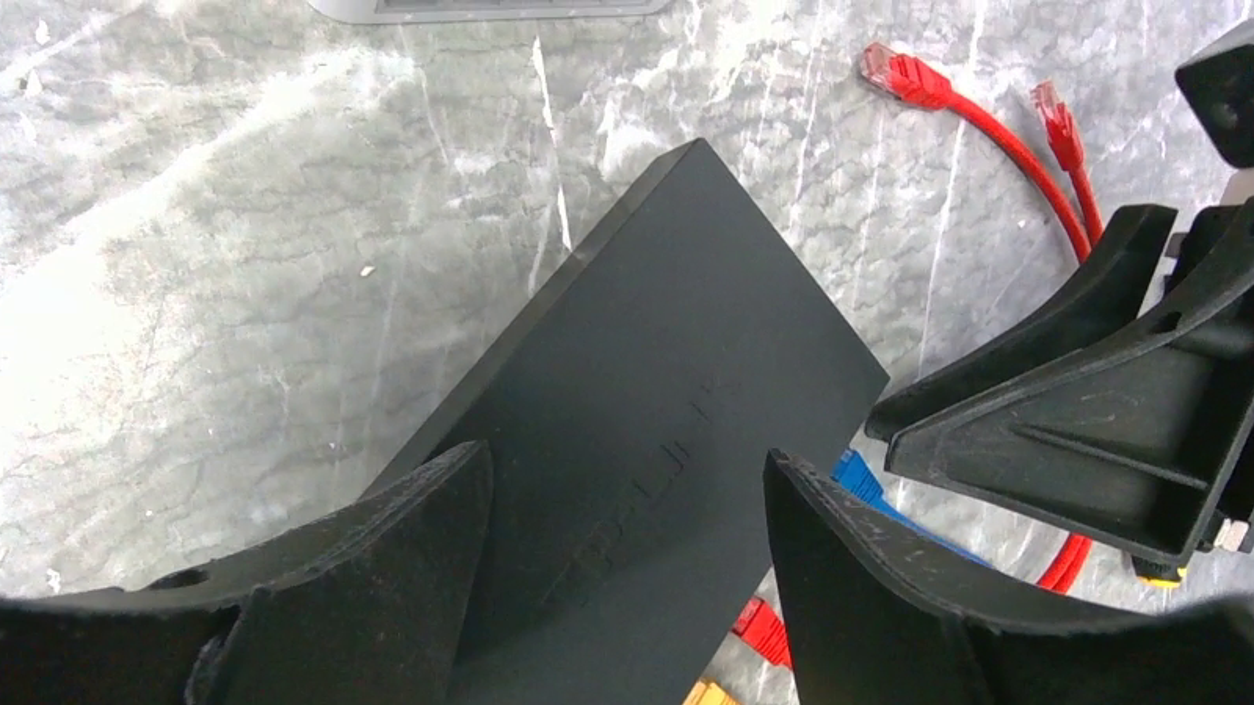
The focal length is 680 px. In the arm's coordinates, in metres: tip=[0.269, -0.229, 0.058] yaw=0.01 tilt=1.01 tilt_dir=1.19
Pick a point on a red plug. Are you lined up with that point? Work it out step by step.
Red plug: pixel (757, 627)
Where the gripper would land if it went straight down: (590, 453)
Offset right in the image ≈ 0.071 m
Offset up in the image ≈ -0.062 m
Image right, in the arm's axes = (cos(yaw), sin(yaw)) = (cos(0.01), sin(0.01)) = (1.000, 0.010)
Image up, in the arm's axes = (-sin(yaw), cos(yaw)) = (-0.010, 1.000)
Move = offset right × image right + offset up × image up = 0.071 × (1.000, 0.010) + (-0.062) × (-0.010, 1.000) = (0.072, -0.061) m
Goal = tip + move = (0.269, -0.229) + (0.072, -0.061) = (0.341, -0.290) m
Length of the move = √(0.072² + (-0.061)²) = 0.094 m
Lined up (within 0.02 m)? 0.094 ≥ 0.02, so no
